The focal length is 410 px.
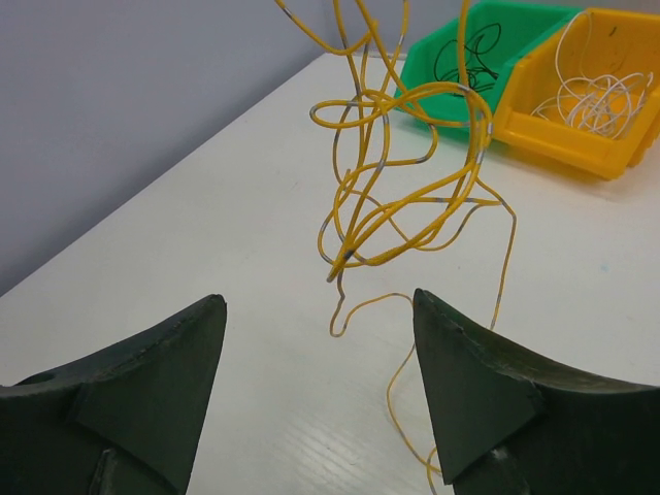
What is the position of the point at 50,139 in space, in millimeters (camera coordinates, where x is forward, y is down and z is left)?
(420, -115, 294)

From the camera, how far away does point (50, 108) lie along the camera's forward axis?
412 mm

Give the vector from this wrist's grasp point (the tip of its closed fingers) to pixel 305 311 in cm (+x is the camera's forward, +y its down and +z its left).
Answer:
(17.7, 3.0, 1.6)

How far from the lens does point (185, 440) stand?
10.9cm

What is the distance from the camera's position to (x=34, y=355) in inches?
13.85

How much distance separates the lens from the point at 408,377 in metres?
0.273

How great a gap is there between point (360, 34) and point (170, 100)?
33.8cm

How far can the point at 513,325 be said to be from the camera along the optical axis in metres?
0.284

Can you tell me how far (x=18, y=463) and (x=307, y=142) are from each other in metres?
0.469

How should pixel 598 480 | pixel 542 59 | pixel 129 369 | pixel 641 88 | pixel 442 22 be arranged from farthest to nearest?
pixel 442 22, pixel 641 88, pixel 542 59, pixel 129 369, pixel 598 480

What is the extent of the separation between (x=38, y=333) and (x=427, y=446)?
35.1cm

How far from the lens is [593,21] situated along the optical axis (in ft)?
1.359

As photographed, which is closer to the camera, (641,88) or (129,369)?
(129,369)

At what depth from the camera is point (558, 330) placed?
27.4 centimetres

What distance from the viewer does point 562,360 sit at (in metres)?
0.260

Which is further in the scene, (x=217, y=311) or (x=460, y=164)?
(x=460, y=164)

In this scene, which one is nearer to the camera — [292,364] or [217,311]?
[217,311]

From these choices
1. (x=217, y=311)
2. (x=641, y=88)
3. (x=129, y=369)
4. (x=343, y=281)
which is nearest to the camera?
(x=129, y=369)

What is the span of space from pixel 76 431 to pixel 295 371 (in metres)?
0.237

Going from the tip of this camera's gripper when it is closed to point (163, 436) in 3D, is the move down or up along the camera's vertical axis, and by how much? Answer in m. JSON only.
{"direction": "down", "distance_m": 0.025}

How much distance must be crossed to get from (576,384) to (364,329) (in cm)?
24.3

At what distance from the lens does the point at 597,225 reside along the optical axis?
1.074 ft

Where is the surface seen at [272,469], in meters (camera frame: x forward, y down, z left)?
(0.250, 0.136, 0.037)

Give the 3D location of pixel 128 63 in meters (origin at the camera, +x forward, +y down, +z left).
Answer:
(0.458, -0.212, 0.231)

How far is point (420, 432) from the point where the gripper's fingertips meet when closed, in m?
0.148

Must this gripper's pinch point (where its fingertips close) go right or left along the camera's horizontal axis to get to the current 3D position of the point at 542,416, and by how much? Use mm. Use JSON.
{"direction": "right", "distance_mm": 36}

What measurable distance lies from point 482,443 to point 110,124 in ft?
1.671
